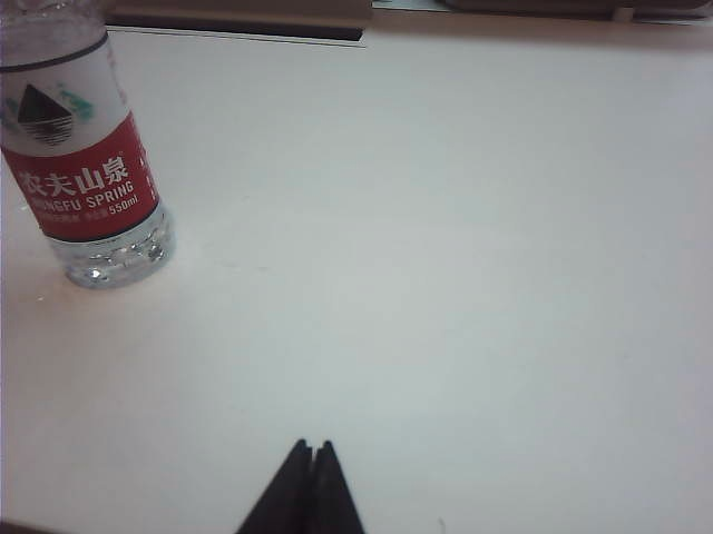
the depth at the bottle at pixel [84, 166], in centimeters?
About 23.1 cm
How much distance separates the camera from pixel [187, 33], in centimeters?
About 63.1 cm
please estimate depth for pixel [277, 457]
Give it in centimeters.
About 21.2 cm
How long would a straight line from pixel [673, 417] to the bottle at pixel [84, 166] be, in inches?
About 11.3 in
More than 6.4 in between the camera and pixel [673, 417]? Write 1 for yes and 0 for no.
1
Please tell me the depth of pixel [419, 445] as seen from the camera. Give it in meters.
About 0.216 m
